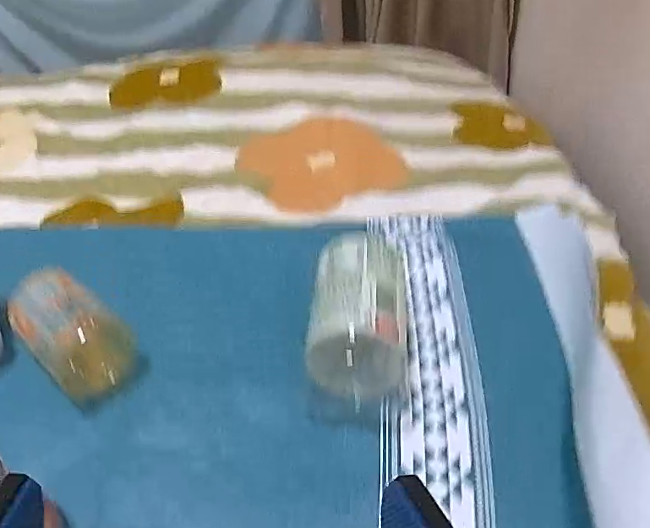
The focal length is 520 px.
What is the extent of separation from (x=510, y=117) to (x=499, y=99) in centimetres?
12.3

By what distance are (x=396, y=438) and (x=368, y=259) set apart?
0.370ft

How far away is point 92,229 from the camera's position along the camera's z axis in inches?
17.84

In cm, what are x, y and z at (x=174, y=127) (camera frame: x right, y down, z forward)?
(-27.8, -27.2, 95.4)

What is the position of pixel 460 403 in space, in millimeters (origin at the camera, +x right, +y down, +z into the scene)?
(92, 87, 326)

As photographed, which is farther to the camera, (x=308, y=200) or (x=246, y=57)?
(x=246, y=57)

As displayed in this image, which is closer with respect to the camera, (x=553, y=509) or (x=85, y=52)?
(x=553, y=509)

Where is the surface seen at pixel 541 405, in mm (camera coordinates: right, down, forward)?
(151, 88, 323)

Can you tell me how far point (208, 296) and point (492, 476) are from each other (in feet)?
0.793

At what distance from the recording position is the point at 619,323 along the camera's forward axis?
1.737ft

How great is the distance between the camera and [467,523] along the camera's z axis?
0.869ft

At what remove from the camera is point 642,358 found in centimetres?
50.9

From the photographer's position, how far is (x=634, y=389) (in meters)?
0.491

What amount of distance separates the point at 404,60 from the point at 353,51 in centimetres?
12.6

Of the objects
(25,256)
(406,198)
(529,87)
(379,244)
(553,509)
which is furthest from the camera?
(529,87)

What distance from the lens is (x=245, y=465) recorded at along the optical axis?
11.27 inches

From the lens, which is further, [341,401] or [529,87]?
[529,87]

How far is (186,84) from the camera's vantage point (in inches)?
41.97

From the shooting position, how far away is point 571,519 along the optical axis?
0.861 feet

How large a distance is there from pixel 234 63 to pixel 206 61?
7.4 centimetres

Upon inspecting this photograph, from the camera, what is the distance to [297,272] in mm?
411

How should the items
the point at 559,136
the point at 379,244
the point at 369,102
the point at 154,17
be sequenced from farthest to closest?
the point at 154,17 > the point at 559,136 > the point at 369,102 > the point at 379,244

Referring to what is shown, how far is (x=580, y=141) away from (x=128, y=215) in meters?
0.973
